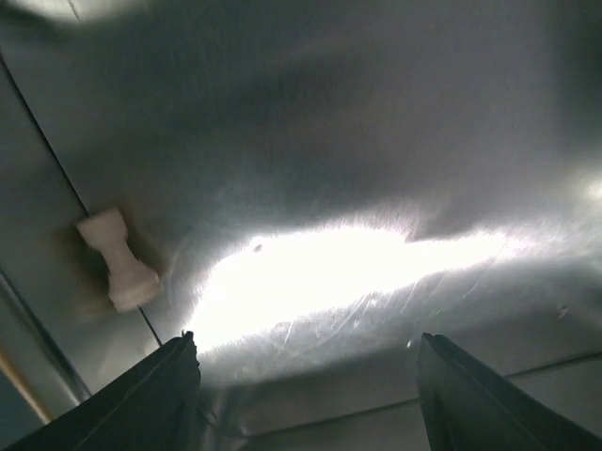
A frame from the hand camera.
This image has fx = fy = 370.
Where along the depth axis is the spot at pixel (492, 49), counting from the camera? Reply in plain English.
In camera coordinates, the spot at pixel (492, 49) has a depth of 10.5 cm.
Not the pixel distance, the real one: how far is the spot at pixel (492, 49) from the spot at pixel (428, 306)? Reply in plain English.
Measured point to point, the spot at pixel (492, 49) and the spot at pixel (428, 306) are 8.8 cm apart.
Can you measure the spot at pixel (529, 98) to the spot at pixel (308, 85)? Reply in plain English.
The straight-line distance between the spot at pixel (529, 98) and the spot at pixel (308, 85) is 6.7 cm.
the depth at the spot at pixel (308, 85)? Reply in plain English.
Seen from the camera, the spot at pixel (308, 85) lies at a depth of 11.0 cm.
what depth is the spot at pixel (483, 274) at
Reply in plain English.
The picture puts the spot at pixel (483, 274) at a depth of 13.1 cm.
